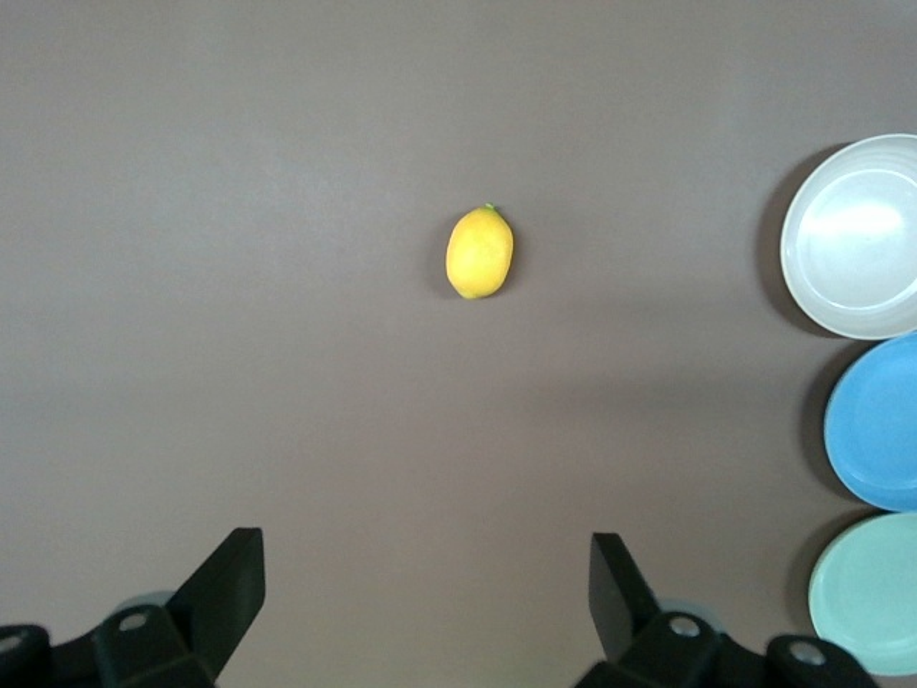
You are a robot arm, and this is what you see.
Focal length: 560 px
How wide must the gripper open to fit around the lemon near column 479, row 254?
Around 2.4in
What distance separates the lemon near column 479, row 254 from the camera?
Around 20.2in
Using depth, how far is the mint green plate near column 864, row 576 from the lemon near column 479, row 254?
Around 21.9in
